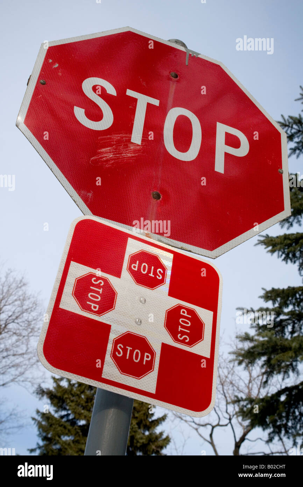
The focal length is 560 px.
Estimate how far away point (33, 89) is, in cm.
126.2
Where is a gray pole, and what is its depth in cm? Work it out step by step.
Pixel: (109, 424)
Edges: (103, 454), (115, 393)
Size in pixels = sqrt((115 - 103)^2 + (454 - 393)^2) = 62 px
Actual size ≈ 11.3 cm
Depth = focal length * actual size / size in pixels = 560 * 11.3 / 62 = 102.1 cm
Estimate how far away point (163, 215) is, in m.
1.243
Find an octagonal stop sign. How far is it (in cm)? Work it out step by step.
Pixel: (156, 140)
Edges: (34, 70), (289, 214)
Size in pixels = sqrt((289 - 34)^2 + (214 - 70)^2) = 293 px
Actual size ≈ 69.2 cm
Depth = focal length * actual size / size in pixels = 560 * 69.2 / 293 = 132.3 cm
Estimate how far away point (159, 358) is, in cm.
103.7
